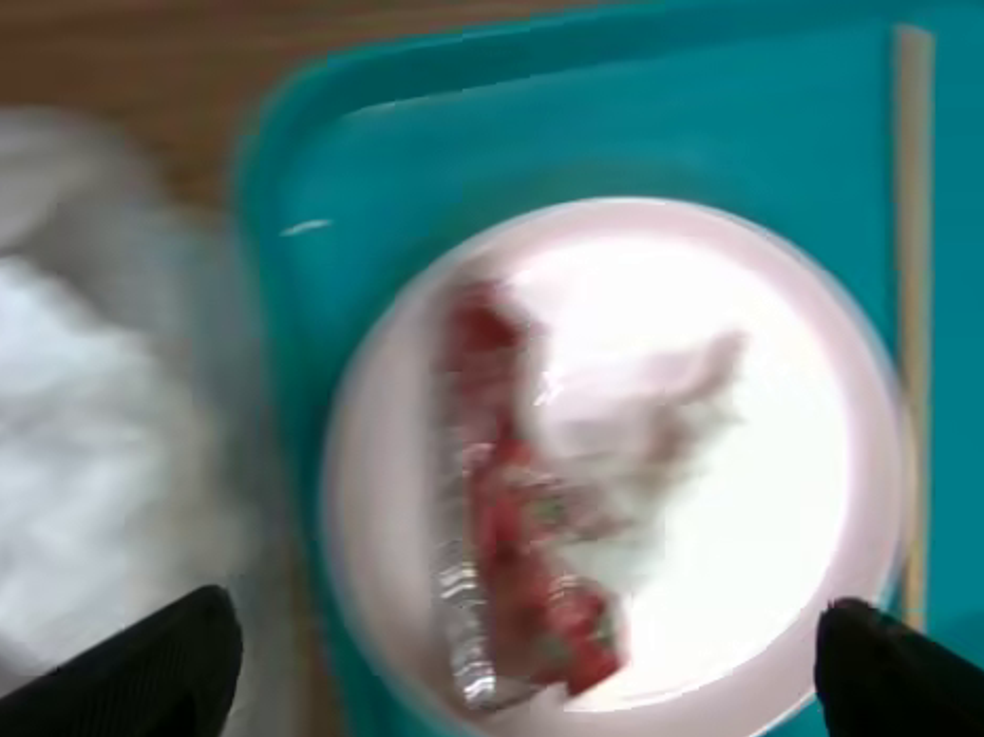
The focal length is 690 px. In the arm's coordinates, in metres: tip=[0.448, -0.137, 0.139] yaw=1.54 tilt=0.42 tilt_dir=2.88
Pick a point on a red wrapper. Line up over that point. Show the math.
Red wrapper: at (526, 514)
Spot straight below the gripper: (490, 470)
Gap right in the image ≈ 0.011 m
Gap up in the image ≈ -0.015 m
Image right, in the arm's axes = (cos(yaw), sin(yaw)) = (cos(1.54), sin(1.54)) = (0.031, 1.000)
Image up, in the arm's axes = (-sin(yaw), cos(yaw)) = (-1.000, 0.031)
Move = gap right × image right + gap up × image up = 0.011 × (0.031, 1.000) + (-0.015) × (-1.000, 0.031) = (0.015, 0.011) m
New position = tip + move = (0.448, -0.137) + (0.015, 0.011) = (0.463, -0.126) m
Length of the move = √(0.015² + 0.011²) = 0.019 m
Already lined up (within 0.02 m)? 0.019 < 0.02, so yes
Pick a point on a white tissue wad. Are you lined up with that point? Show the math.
White tissue wad: at (39, 442)
Spot straight below the gripper: (490, 470)
Gap right in the image ≈ -0.129 m
Gap up in the image ≈ 0.011 m
Image right, in the arm's axes = (cos(yaw), sin(yaw)) = (cos(1.54), sin(1.54)) = (0.031, 1.000)
Image up, in the arm's axes = (-sin(yaw), cos(yaw)) = (-1.000, 0.031)
Move = gap right × image right + gap up × image up = -0.129 × (0.031, 1.000) + 0.011 × (-1.000, 0.031) = (-0.015, -0.129) m
New position = tip + move = (0.448, -0.137) + (-0.015, -0.129) = (0.433, -0.266) m
Length of the move = √((-0.015)² + (-0.129)²) = 0.130 m
Lined up (within 0.02 m)? 0.130 ≥ 0.02, so no
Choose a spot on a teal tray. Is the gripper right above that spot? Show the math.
Teal tray: at (710, 104)
Spot straight below the gripper: (490, 470)
Gap right in the image ≈ 0.075 m
Gap up in the image ≈ 0.122 m
Image right, in the arm's axes = (cos(yaw), sin(yaw)) = (cos(1.54), sin(1.54)) = (0.031, 1.000)
Image up, in the arm's axes = (-sin(yaw), cos(yaw)) = (-1.000, 0.031)
Move = gap right × image right + gap up × image up = 0.075 × (0.031, 1.000) + 0.122 × (-1.000, 0.031) = (-0.120, 0.079) m
New position = tip + move = (0.448, -0.137) + (-0.120, 0.079) = (0.328, -0.058) m
Length of the move = √((-0.120)² + 0.079²) = 0.144 m
Lined up (within 0.02 m)? 0.144 ≥ 0.02, so no
